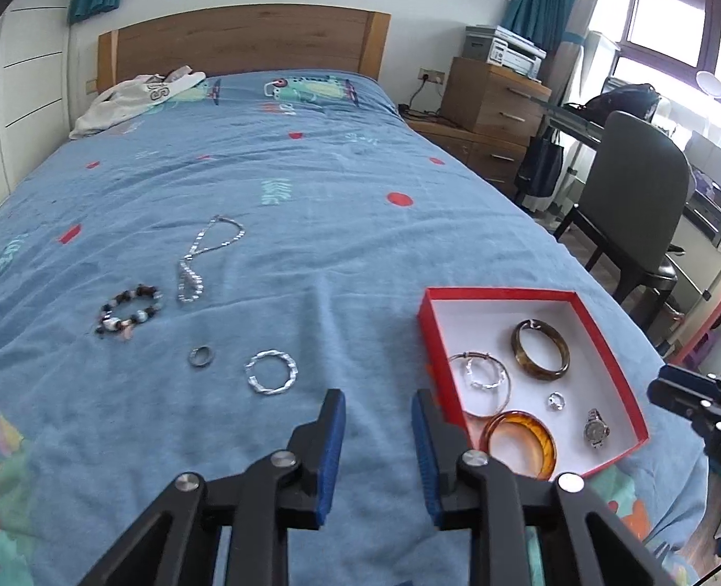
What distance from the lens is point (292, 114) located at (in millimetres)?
907

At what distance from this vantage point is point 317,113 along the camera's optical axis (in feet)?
3.151

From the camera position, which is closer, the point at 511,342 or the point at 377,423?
the point at 377,423

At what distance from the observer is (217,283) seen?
1.011 ft

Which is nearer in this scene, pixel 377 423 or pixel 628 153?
pixel 377 423

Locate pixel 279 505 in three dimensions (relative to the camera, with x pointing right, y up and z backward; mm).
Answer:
(-19, -48, -61)

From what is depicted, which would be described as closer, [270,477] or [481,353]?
[270,477]

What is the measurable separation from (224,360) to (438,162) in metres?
0.691

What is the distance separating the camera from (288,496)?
0.211 ft

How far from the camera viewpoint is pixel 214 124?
76.6 centimetres

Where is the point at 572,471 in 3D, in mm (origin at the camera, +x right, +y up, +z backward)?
(188, -157, -207)

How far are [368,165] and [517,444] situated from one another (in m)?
0.569

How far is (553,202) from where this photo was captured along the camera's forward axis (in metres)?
1.674

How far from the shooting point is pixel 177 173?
1.621ft

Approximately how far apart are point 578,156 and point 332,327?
1896mm

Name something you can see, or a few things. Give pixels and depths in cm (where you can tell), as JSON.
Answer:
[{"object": "beaded bracelet", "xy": [130, 312]}, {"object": "watch", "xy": [596, 428], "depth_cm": 22.7}, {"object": "dark chair", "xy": [640, 197], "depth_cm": 67.9}, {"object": "silver chain", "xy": [189, 257]}, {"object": "wooden headboard", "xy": [242, 40]}, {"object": "white garment", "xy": [132, 98]}]

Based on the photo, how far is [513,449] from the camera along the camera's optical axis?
225 millimetres

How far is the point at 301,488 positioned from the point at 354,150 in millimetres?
724
